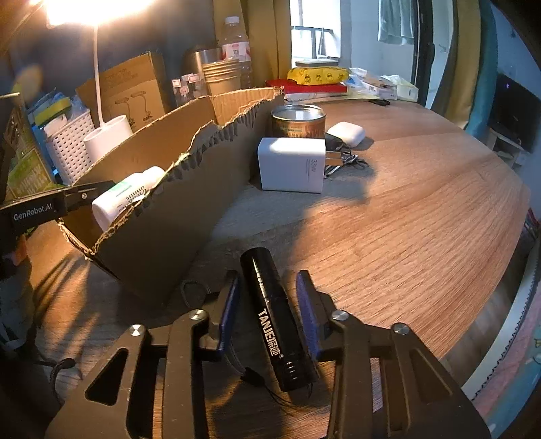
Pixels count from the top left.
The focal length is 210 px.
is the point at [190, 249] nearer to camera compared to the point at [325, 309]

No.

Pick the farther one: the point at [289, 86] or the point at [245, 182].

The point at [289, 86].

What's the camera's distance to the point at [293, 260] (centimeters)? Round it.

14 centimetres.

